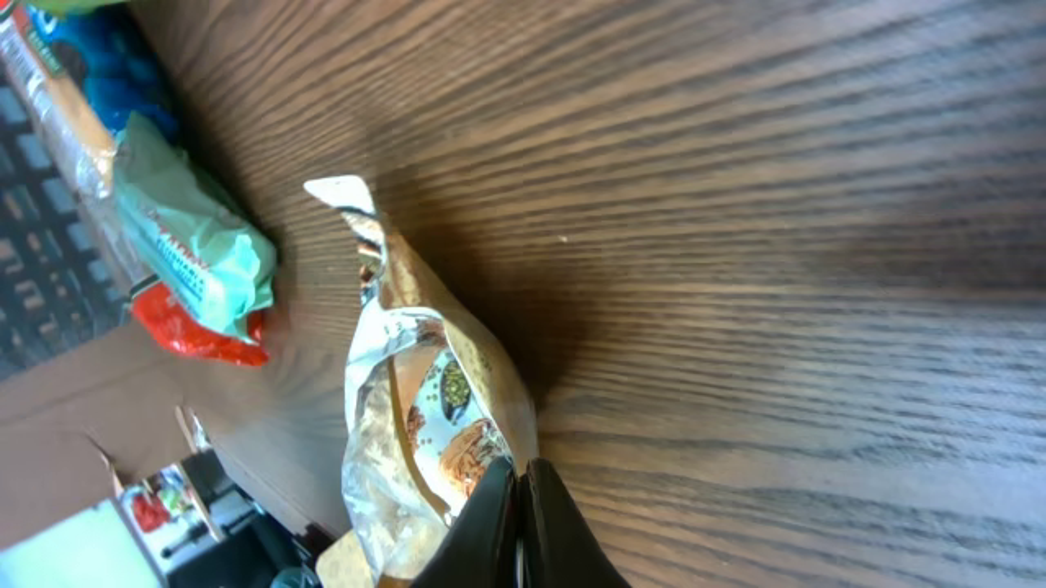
[request] Would you mind estimating how wide the teal packet is?
A. 3 centimetres
B. 2 centimetres
C. 5 centimetres
D. 8 centimetres
[reply] C. 5 centimetres
[request] What size is the teal packet along its longest edge?
A. 16 centimetres
B. 4 centimetres
C. 10 centimetres
D. 6 centimetres
[reply] C. 10 centimetres
[request] What's the depth of the teal packet in this frame?
A. 80 centimetres
B. 25 centimetres
C. 44 centimetres
[reply] B. 25 centimetres
